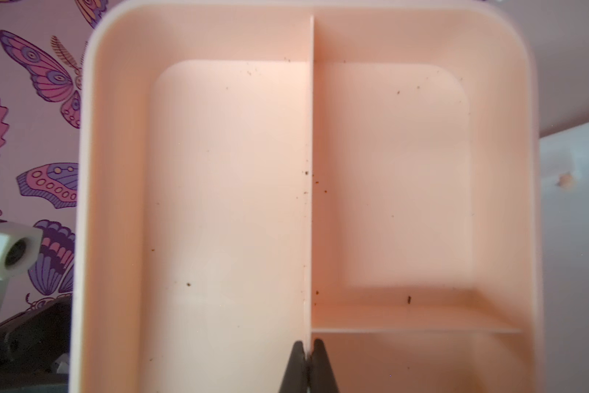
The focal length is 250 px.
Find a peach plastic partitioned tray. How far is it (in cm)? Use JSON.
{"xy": [309, 176], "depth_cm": 10.2}
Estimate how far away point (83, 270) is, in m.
0.082
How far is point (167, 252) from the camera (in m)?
0.101
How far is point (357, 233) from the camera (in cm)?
10.6
